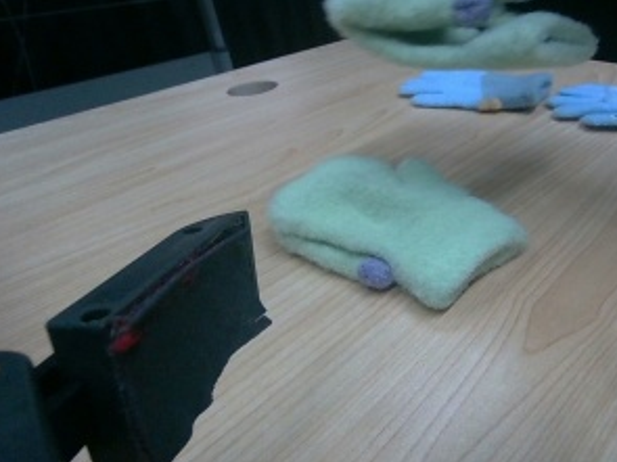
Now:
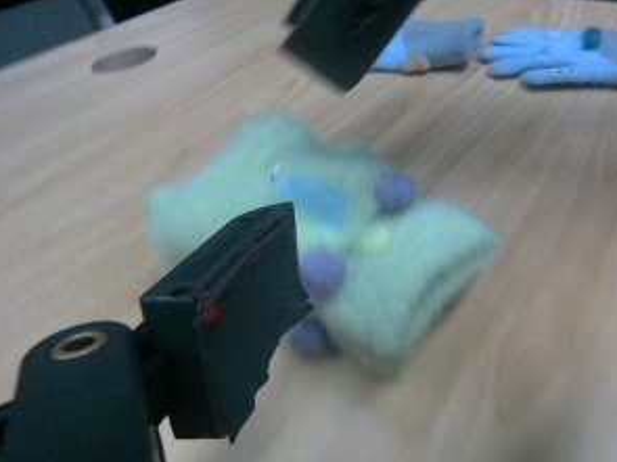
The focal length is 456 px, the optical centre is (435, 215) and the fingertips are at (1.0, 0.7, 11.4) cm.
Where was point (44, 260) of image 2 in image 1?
[177, 210]
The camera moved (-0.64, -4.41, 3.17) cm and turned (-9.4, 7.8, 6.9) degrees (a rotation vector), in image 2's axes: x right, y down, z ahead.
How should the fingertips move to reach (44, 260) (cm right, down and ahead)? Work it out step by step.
Same point in image 1: (177, 210)
Lens distortion: small
With the camera's turn undone = (177, 210) rotated by (9.4, -7.8, -6.9) degrees = (81, 169)
Shift in y = 169 - 260 = -91 px
Pixels from centre = 169 - 215 = -46 px
Depth = (focal length * move down - pixels from centre * move ahead) / shift = (456 * (-4.41) - (-46) * 3.17) / (-91) = (-2010.96 - (-145.82)) / (-91) = -1865.14 / (-91) = 20.5 cm
Right of the camera: about -17.8 cm
Down from the camera: about 2.0 cm
From the fingertips = (right, down, depth) - fingertips = (-17.8, 2.0, 20.5) - (1.0, 0.7, 11.4) = (-18.8, 1.3, 9.1) cm
Would the fingertips close on that exact spot? no
